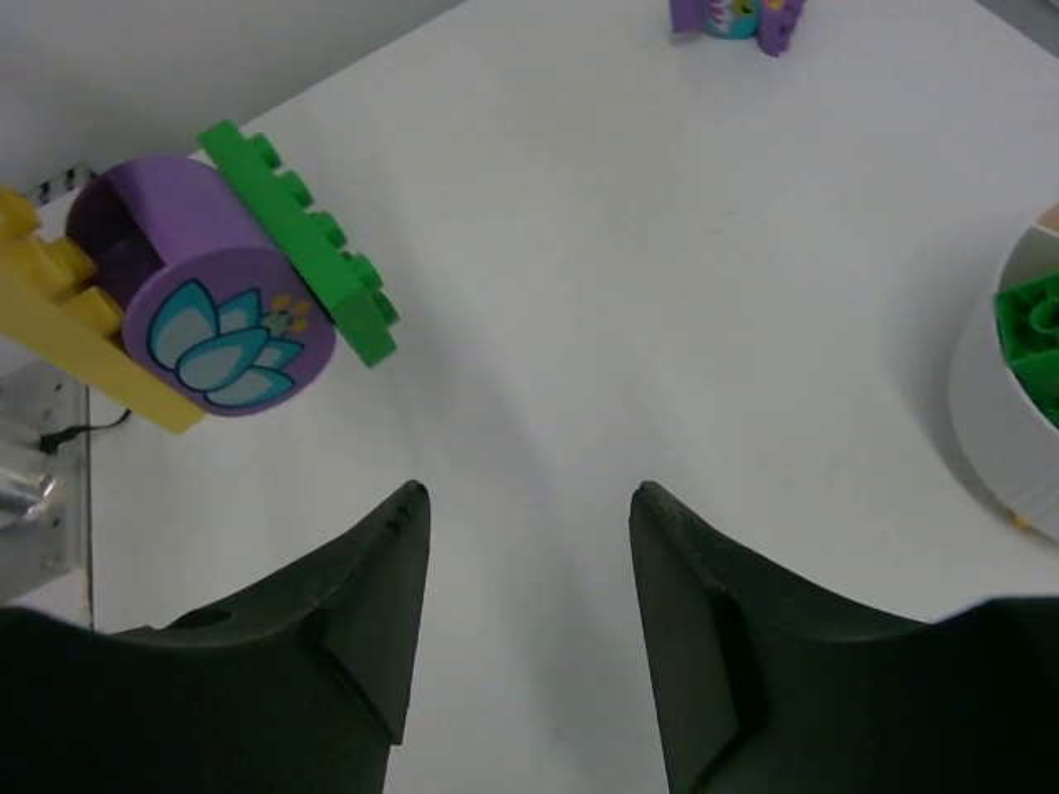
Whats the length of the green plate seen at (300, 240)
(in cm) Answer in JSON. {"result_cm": 7.1}
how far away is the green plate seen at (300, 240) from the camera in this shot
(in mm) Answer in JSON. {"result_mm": 144}
